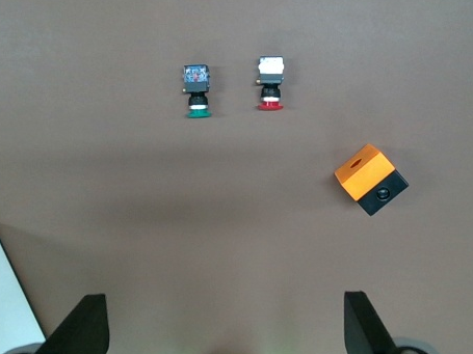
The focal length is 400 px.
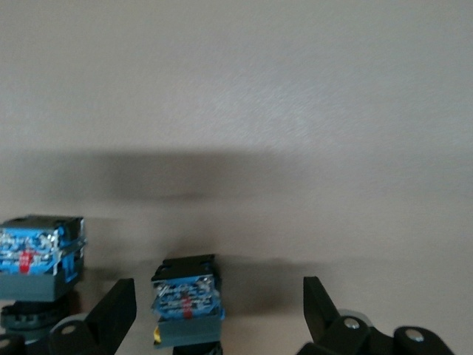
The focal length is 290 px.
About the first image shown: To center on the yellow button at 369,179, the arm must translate right.
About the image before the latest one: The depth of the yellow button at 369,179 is 56.3 cm.
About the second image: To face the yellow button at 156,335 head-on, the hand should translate 3.6 cm to the left and 3.0 cm down.
